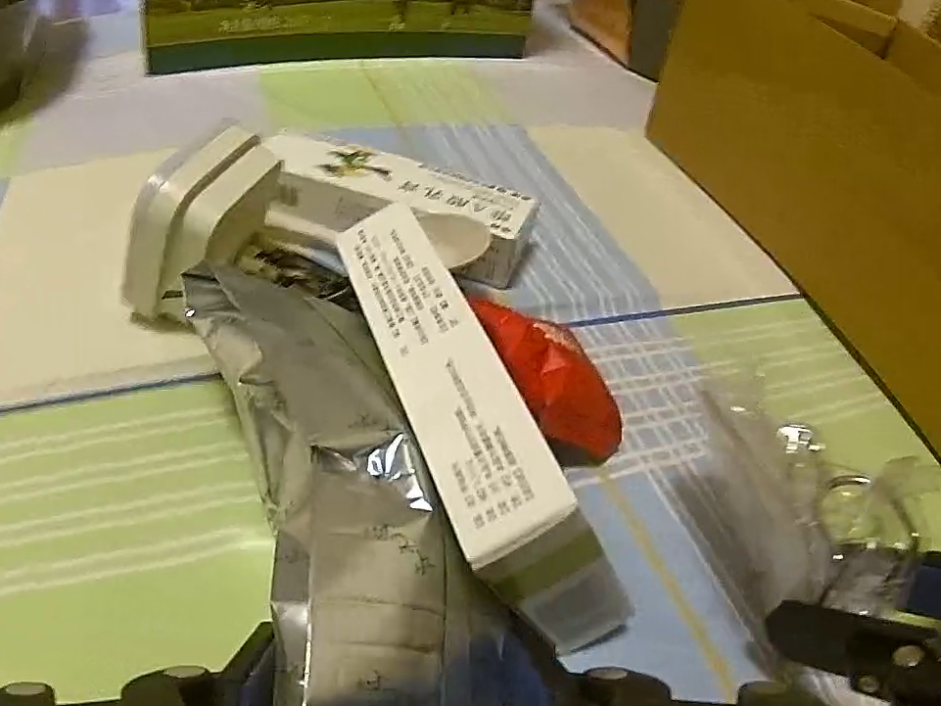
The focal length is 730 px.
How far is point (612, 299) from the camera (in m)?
0.299
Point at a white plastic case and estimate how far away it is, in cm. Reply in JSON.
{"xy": [197, 223], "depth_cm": 21.7}
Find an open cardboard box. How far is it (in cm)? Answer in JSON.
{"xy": [903, 232], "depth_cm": 25.1}
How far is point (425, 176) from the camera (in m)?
0.294
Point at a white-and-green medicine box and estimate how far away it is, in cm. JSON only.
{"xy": [473, 392], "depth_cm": 15.8}
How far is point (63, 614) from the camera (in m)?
0.184
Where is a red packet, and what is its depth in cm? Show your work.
Pixel: (547, 382)
Opposite edges: (520, 312), (604, 461)
Size in pixels = sqrt((604 - 520)^2 + (461 - 312)^2) = 171 px
Actual size: about 5.7 cm
Depth = focal length * actual size / size in pixels = 730 * 5.7 / 171 = 24.3 cm
